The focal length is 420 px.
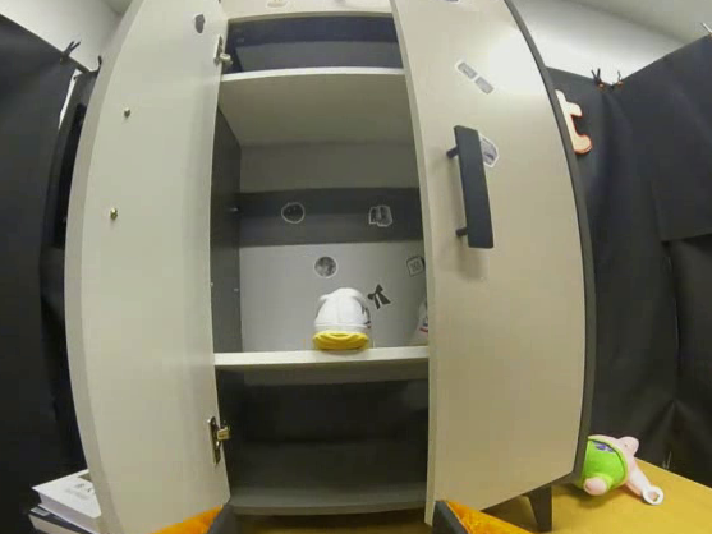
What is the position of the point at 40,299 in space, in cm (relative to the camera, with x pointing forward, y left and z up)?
(76.3, 74.7, -5.0)

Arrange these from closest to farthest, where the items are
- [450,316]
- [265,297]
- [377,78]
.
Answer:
1. [450,316]
2. [377,78]
3. [265,297]

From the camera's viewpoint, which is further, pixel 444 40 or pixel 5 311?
pixel 5 311

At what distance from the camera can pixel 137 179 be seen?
28.9 centimetres

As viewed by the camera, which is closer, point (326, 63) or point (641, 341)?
point (326, 63)

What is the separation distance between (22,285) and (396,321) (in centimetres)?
83.9

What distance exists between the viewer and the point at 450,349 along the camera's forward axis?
1.190 feet

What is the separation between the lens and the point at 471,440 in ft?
1.178

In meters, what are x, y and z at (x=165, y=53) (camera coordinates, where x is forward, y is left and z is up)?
(0.313, 0.174, 0.244)

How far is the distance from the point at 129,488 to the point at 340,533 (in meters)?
0.426

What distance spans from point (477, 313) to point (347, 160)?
1.595 ft

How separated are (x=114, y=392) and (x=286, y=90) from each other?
1.642ft

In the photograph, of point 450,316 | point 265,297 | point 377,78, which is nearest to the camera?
point 450,316

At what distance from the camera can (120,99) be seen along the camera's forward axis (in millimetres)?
244

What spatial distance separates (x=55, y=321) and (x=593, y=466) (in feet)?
3.880

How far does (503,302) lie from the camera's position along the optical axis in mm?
398

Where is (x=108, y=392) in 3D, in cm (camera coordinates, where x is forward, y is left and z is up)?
(22.1, 16.4, -8.7)

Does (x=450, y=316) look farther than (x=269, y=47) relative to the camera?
No

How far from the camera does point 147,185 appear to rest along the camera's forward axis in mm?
310

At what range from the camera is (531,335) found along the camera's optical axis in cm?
41.1

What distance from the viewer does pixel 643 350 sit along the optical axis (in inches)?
38.48

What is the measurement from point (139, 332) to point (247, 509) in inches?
12.94

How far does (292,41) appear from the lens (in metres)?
0.618
